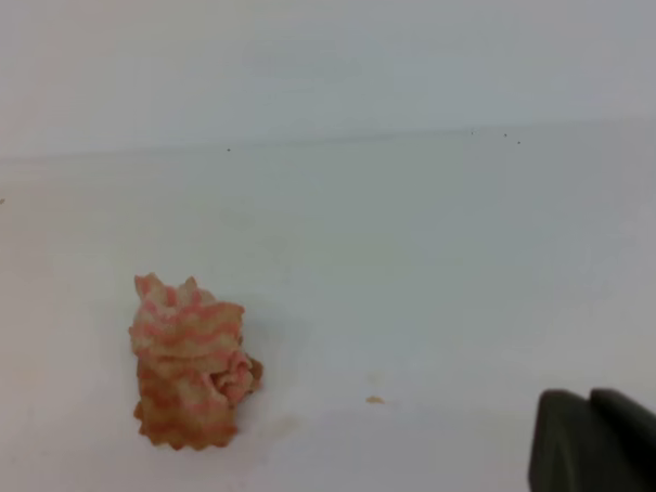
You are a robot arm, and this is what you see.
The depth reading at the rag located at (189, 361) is 341mm.
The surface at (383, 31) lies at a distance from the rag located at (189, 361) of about 307mm.
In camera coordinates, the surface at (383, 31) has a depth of 516mm.
